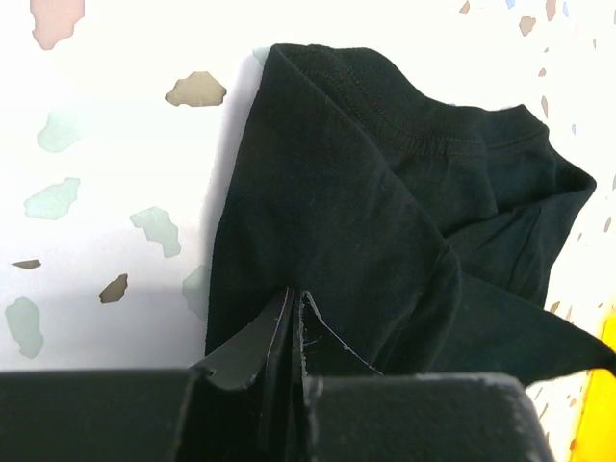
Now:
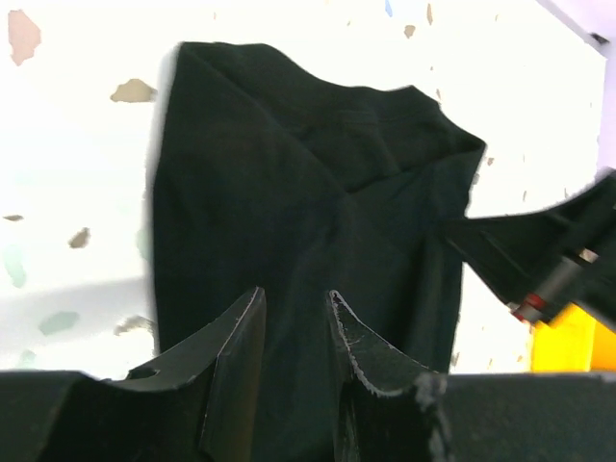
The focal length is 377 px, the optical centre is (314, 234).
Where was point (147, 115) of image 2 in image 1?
[214, 124]
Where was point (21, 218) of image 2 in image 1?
[39, 264]
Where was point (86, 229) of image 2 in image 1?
[123, 277]
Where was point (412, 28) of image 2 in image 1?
[531, 21]
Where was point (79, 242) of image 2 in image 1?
[112, 294]
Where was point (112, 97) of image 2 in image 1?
[167, 97]
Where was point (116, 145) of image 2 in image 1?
[171, 165]
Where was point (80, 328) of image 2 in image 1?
hidden
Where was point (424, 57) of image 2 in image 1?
[537, 61]
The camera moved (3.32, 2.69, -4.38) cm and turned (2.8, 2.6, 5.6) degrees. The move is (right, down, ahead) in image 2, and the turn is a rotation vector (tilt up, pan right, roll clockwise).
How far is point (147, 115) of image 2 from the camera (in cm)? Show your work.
In image 1: (214, 124)
Lens distortion: small
Corrected for the turn = (214, 124) rotated by (-2.8, -2.6, -5.6) degrees = (187, 153)
Disparity in x = 187 - 147 = 40 px
Pixels from centre = 187 - 314 = -127 px
Depth = (focal length × move right - pixels from centre × move ahead) / disparity = (377 × 3.32 - (-127) × (-4.38)) / 40 = (1251.64 - 556.26) / 40 = 695.38 / 40 = 17.4 cm
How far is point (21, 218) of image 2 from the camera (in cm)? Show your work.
In image 1: (39, 264)
Lens distortion: small
Corrected for the turn = (39, 264) rotated by (-2.8, -2.6, -5.6) degrees = (15, 313)
Disparity in y = 313 - 218 = 95 px
Pixels from centre = 313 - 234 = 79 px
Depth = (focal length × move down - pixels from centre × move ahead) / disparity = (377 × 2.69 - 79 × (-4.38)) / 95 = (1014.13 - (-346.02)) / 95 = 1360.15 / 95 = 14.3 cm
